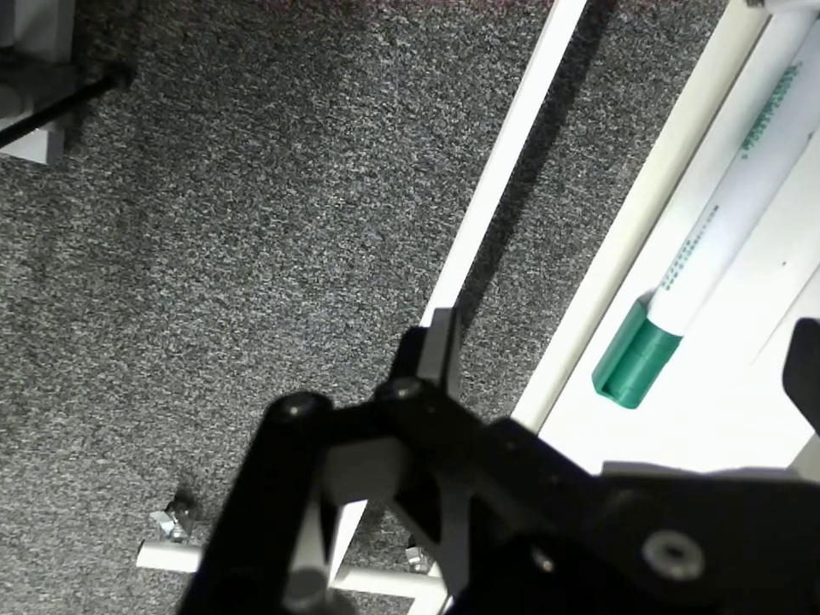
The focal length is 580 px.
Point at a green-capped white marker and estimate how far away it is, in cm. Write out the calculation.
Pixel: (648, 338)
Endpoints: (715, 190), (759, 218)
Size in pixels = sqrt((759 - 715)^2 + (218 - 190)^2) = 52 px
True size ≈ 1.7 cm
Depth = focal length * true size / size in pixels = 580 * 1.7 / 52 = 19.0 cm
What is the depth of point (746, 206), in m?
0.19
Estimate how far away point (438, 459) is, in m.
0.10
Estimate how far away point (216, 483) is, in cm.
103.4
